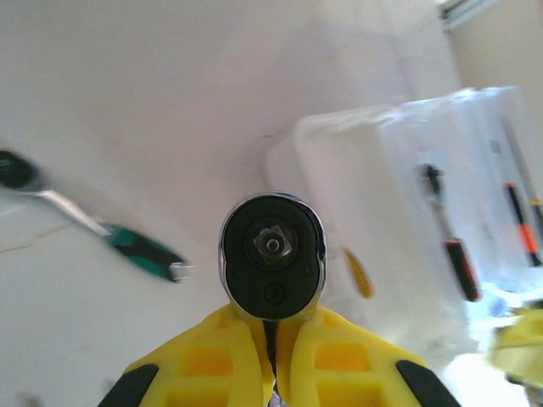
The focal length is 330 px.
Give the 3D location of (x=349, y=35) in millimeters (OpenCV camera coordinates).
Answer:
(105, -226, 446)

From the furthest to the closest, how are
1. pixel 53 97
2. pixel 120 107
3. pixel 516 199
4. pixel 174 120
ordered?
pixel 516 199 > pixel 174 120 > pixel 120 107 > pixel 53 97

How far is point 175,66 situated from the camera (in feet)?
0.981

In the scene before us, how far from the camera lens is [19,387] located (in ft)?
0.667

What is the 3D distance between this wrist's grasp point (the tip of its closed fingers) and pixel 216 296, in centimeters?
19.9

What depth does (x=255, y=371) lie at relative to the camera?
0.198 feet

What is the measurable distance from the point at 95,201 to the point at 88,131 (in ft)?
0.176

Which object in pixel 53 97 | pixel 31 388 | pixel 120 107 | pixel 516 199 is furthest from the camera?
pixel 516 199

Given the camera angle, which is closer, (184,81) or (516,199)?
(184,81)

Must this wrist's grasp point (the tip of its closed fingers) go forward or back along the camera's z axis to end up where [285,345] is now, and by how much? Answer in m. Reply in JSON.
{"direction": "back", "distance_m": 0.018}

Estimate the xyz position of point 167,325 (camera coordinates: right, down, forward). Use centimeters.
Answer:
(-8.0, 9.4, 25.6)

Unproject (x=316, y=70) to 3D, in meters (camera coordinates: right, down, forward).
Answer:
(0.053, -0.158, 0.397)

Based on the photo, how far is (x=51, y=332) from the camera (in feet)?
0.710

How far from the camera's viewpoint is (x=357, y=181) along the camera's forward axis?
396 millimetres

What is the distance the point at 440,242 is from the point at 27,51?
39.3cm

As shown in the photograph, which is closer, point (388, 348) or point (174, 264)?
point (388, 348)

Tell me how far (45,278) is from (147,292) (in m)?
0.067

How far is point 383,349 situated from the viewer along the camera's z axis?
0.221ft

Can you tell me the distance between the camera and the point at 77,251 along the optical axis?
0.233m

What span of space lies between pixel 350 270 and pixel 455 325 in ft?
0.411

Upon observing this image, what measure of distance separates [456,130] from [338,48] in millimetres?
182

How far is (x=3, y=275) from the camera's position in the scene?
0.685ft

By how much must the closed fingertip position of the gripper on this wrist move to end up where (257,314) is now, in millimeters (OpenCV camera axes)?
(-5, -10, -18)

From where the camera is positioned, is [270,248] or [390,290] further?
[390,290]

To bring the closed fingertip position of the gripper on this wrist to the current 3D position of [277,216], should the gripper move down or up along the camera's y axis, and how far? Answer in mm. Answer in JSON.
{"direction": "up", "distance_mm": 32}

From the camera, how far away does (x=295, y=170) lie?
279 mm

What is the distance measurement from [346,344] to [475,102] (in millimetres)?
363
